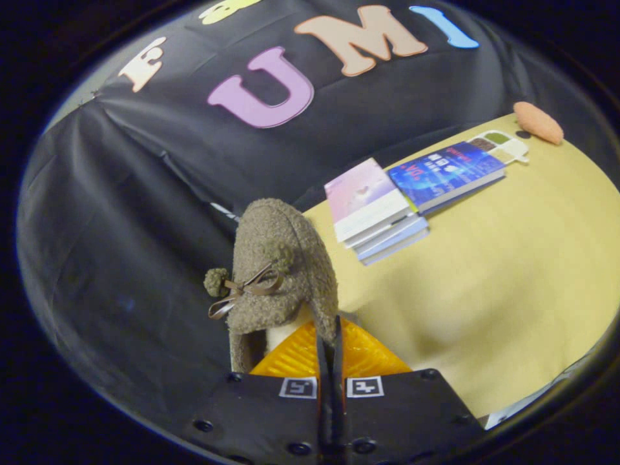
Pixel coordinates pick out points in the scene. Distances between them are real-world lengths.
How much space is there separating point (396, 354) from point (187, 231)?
0.77m

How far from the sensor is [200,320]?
567 millimetres

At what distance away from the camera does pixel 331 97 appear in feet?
1.84

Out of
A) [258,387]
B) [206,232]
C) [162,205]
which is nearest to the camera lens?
[258,387]

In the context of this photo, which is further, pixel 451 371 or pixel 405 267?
pixel 405 267

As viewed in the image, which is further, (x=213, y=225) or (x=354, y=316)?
(x=213, y=225)

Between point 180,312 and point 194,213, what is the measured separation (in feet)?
1.39

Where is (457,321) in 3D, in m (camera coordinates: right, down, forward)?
(0.244, 0.171, 0.262)

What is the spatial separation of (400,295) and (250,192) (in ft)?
2.35

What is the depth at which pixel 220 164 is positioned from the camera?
29.15 inches

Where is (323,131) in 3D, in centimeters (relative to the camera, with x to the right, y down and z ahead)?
(3.9, -40.9, 66.7)

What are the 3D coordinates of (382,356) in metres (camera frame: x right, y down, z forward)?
(0.033, 0.069, 0.081)

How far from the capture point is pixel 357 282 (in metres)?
0.45

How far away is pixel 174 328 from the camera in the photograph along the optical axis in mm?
482

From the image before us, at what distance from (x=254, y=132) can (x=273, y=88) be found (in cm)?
20.2

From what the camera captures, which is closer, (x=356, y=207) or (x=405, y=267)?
(x=405, y=267)

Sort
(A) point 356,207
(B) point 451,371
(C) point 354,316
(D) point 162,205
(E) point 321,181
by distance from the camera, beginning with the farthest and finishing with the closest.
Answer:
1. (E) point 321,181
2. (D) point 162,205
3. (A) point 356,207
4. (C) point 354,316
5. (B) point 451,371

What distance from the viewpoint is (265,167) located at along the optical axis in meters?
0.77

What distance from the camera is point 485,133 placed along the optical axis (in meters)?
0.43

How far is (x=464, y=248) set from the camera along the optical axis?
13.06 inches

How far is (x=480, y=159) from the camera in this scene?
1.210 feet

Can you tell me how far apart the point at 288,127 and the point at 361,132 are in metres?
0.26

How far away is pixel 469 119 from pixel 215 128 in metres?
0.97
